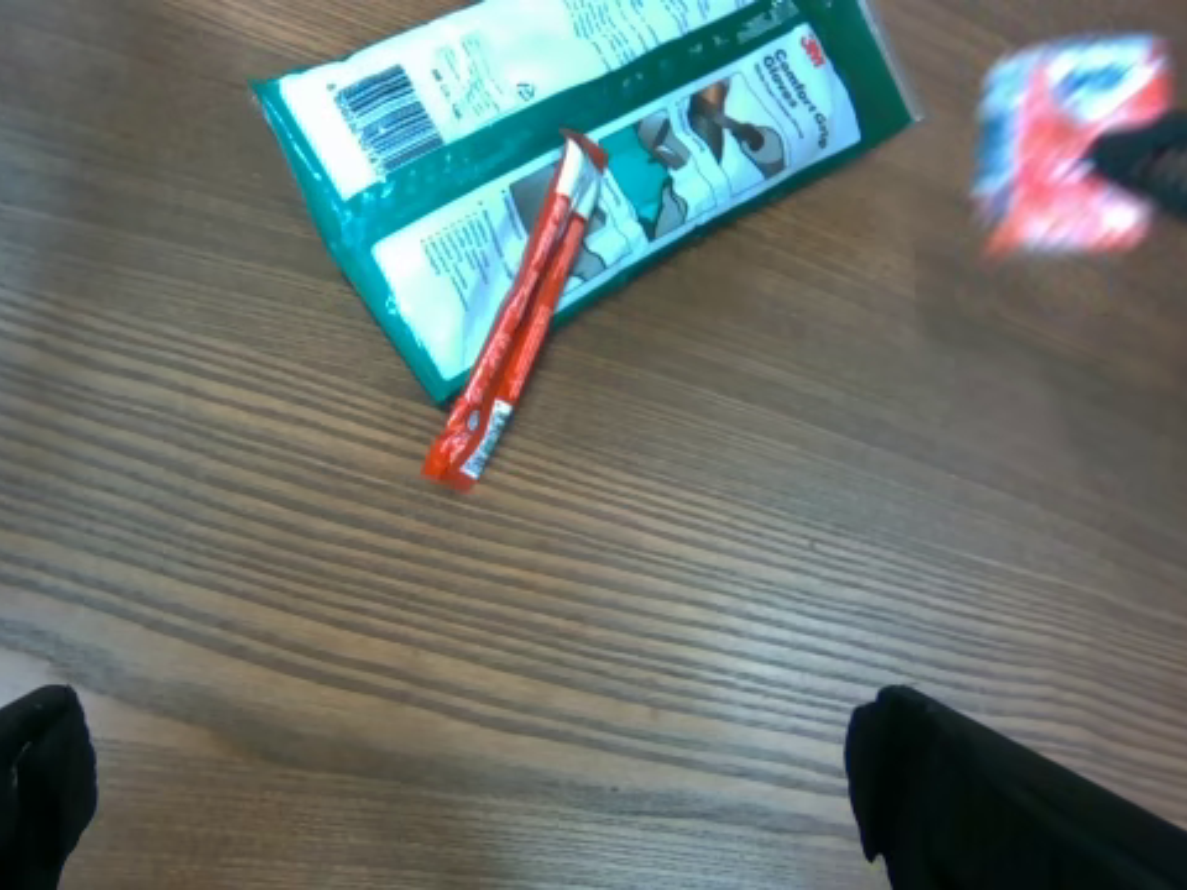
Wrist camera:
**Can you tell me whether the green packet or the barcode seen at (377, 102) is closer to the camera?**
the barcode

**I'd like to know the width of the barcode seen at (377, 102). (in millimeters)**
28 mm

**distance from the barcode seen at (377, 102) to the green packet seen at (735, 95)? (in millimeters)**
164 mm

